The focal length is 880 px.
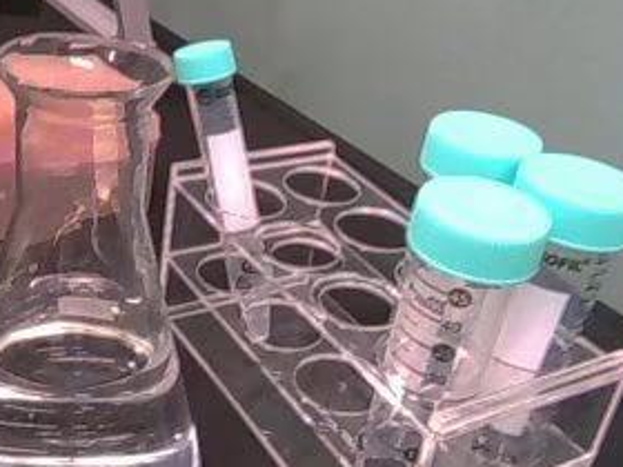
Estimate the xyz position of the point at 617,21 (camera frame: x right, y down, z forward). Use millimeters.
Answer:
(260, -185, 806)

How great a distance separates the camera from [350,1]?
1.053 metres

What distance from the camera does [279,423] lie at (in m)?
0.331

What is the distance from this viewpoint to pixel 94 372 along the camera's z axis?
0.236 metres

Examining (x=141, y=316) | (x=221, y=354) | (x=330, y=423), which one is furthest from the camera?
(x=221, y=354)

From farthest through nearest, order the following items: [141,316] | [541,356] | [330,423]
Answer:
[330,423] > [541,356] > [141,316]

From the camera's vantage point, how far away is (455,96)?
3.172ft

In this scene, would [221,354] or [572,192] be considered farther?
[221,354]

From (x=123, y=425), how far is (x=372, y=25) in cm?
85.3

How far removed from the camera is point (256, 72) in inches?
48.38

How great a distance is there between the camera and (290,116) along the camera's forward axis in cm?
58.1

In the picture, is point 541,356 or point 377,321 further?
point 377,321

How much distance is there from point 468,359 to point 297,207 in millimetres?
127

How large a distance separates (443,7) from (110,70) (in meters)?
0.788

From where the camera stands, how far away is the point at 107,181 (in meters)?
0.213

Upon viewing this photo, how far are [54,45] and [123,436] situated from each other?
10.9 centimetres

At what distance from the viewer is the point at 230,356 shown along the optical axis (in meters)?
0.358

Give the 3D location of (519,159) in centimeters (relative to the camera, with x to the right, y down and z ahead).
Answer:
(5.8, -2.2, 26.5)

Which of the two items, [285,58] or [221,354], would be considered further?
[285,58]

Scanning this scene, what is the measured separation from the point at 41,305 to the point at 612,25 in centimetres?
70.0

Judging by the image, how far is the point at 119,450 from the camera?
0.242 meters

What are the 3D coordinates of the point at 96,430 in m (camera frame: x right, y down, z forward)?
(-0.059, 0.054, 0.238)

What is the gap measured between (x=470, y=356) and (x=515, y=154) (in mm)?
61
